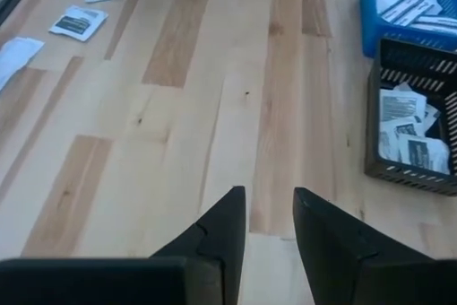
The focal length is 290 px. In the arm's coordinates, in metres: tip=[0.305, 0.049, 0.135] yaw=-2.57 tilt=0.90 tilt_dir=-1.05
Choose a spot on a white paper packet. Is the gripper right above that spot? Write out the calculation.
White paper packet: at (21, 47)
Going straight down, the gripper lands at: (243, 265)
Offset right in the image ≈ -0.252 m
Offset up in the image ≈ 0.223 m
Image right, in the arm's axes = (cos(yaw), sin(yaw)) = (cos(-2.57), sin(-2.57)) = (-0.841, -0.541)
Image up, in the arm's axes = (-sin(yaw), cos(yaw)) = (0.541, -0.841)
Move = offset right × image right + offset up × image up = -0.252 × (-0.841, -0.541) + 0.223 × (0.541, -0.841) = (0.333, -0.051) m
Goal = tip + move = (0.305, 0.049) + (0.333, -0.051) = (0.638, -0.002) m
Length of the move = √(0.333² + (-0.051)²) = 0.337 m
Lined up (within 0.02 m)? 0.337 ≥ 0.02, so no
